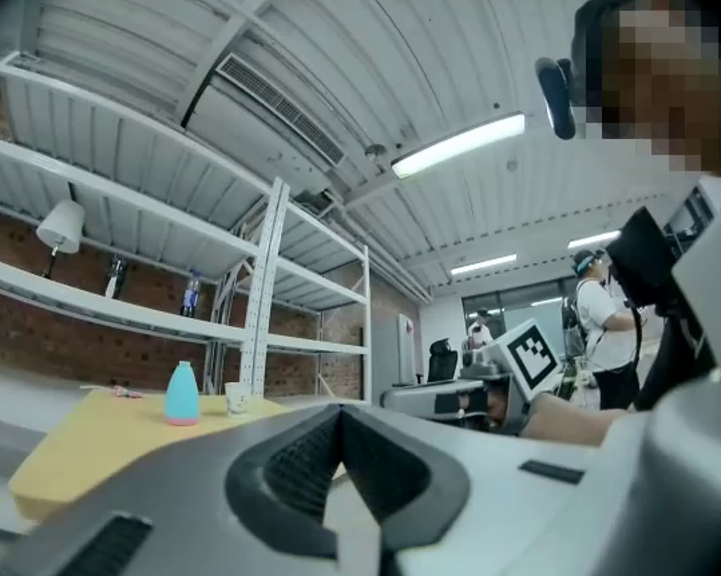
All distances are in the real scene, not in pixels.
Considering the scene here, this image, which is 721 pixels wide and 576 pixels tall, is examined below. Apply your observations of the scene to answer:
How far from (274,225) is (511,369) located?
1.19 metres

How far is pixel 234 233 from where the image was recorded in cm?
138.7

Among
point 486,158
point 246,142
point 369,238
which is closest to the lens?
point 246,142

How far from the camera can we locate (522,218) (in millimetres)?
2702

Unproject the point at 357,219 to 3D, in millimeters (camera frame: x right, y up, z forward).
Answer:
(-32, 990, 2870)

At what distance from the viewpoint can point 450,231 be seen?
313.7 cm

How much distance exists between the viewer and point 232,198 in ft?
3.57

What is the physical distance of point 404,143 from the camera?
178.4cm

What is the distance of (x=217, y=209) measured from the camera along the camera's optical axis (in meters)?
1.15

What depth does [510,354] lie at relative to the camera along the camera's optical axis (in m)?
0.16

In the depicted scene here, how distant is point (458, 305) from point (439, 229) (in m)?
2.67

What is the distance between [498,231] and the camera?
3057 mm

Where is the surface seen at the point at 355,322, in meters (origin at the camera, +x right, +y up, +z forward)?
(-0.069, -0.463, 2.648)

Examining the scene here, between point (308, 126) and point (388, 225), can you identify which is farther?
point (388, 225)

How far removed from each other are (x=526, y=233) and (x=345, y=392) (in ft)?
12.04

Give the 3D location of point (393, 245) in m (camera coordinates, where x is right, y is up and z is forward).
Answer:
(0.584, 0.749, 3.497)

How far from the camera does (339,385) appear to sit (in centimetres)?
210.3

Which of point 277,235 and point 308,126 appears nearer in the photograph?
point 277,235

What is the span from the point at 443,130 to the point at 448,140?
16.22 inches

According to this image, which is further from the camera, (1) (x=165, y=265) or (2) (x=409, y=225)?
(2) (x=409, y=225)

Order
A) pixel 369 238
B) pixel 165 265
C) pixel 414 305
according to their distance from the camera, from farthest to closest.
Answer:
pixel 414 305, pixel 369 238, pixel 165 265

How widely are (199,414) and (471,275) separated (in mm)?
5436

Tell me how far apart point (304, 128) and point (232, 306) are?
4.968ft
